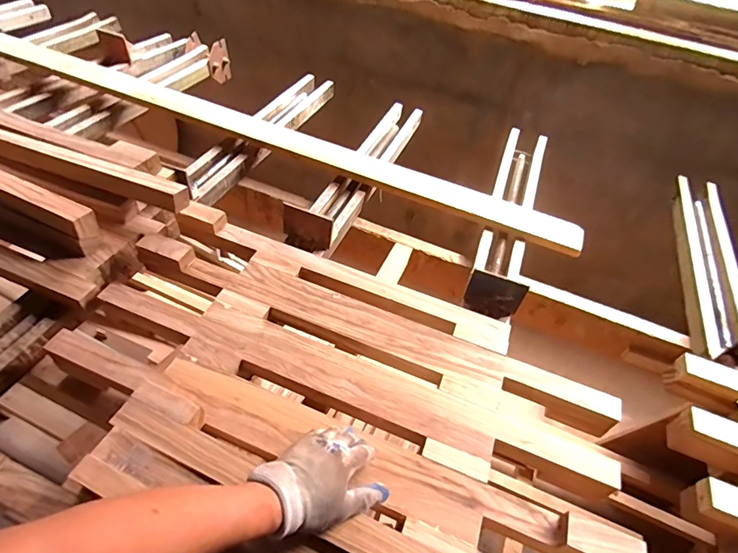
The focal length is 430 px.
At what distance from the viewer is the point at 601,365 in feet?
7.049

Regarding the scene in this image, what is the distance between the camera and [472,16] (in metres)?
1.548

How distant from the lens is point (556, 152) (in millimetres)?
1847

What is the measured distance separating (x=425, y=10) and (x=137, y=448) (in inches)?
65.21

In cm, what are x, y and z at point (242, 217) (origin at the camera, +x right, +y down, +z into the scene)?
(-39.2, -18.4, 132.6)

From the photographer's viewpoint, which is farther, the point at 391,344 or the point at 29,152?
the point at 29,152

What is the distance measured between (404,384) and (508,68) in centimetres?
138.6

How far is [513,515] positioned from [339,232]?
2.343ft

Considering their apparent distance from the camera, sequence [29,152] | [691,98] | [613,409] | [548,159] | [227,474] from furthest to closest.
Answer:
[548,159], [691,98], [29,152], [613,409], [227,474]

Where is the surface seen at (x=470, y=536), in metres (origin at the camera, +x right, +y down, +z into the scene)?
(0.138, 0.355, 0.582)

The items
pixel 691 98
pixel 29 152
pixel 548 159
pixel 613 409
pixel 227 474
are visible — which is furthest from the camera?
pixel 548 159

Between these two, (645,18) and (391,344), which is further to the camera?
(645,18)

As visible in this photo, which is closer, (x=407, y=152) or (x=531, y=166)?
(x=531, y=166)

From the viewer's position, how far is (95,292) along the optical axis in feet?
2.698

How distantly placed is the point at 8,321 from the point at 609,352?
134.4cm

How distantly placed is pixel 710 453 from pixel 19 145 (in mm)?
1528

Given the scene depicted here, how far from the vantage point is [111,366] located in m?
0.709

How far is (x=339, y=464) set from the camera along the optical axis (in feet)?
1.732

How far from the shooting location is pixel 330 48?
5.914 feet

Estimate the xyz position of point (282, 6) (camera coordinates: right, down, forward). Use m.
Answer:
(-0.359, -1.115, 1.767)

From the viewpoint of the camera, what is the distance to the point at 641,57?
1.456 meters

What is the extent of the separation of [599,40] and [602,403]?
133.8 centimetres

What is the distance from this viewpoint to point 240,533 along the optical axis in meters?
0.422
